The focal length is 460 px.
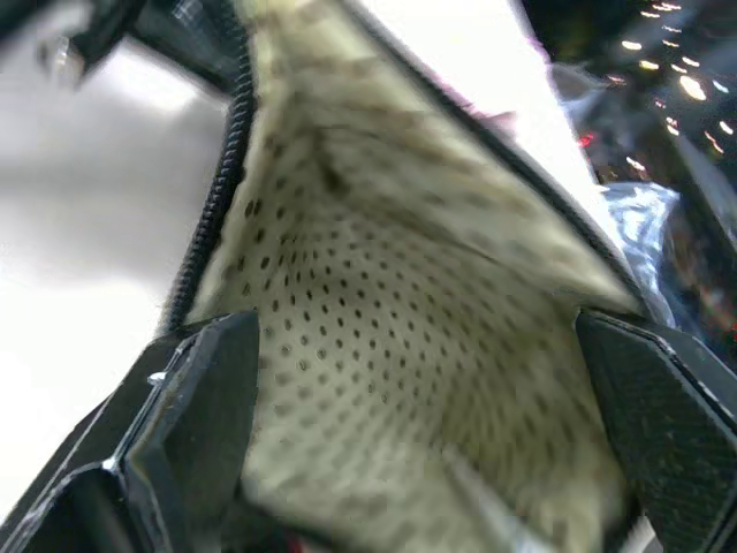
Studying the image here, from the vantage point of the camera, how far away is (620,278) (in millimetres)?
89

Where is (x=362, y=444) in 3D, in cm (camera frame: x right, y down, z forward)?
(0.0, 5.2, 14.0)

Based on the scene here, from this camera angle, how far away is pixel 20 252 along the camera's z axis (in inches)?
5.42

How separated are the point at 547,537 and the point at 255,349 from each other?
7.8cm

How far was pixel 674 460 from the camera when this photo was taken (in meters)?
0.068

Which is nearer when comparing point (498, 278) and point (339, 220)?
point (498, 278)

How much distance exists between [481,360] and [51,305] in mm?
131

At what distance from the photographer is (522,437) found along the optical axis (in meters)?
0.117

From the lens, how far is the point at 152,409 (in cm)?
6.1

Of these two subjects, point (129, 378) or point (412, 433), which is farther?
point (412, 433)

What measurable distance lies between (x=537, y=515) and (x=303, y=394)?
68mm

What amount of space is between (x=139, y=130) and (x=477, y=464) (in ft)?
0.571

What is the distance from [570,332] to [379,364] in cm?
7.1

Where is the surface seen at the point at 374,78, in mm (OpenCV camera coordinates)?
(2, -33, 76)

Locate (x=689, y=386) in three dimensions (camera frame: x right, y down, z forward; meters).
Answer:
(0.048, 0.016, 0.066)

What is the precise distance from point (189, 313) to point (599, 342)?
8.0 centimetres

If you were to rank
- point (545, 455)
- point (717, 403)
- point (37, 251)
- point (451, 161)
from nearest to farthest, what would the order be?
point (717, 403), point (451, 161), point (545, 455), point (37, 251)

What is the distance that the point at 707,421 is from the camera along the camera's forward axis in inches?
2.42

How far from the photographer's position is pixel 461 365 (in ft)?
0.487

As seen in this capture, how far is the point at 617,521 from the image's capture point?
0.086 metres

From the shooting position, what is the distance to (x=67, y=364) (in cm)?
13.2

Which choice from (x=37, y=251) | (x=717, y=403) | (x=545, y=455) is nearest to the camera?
(x=717, y=403)

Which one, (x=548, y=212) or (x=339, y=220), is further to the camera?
(x=339, y=220)
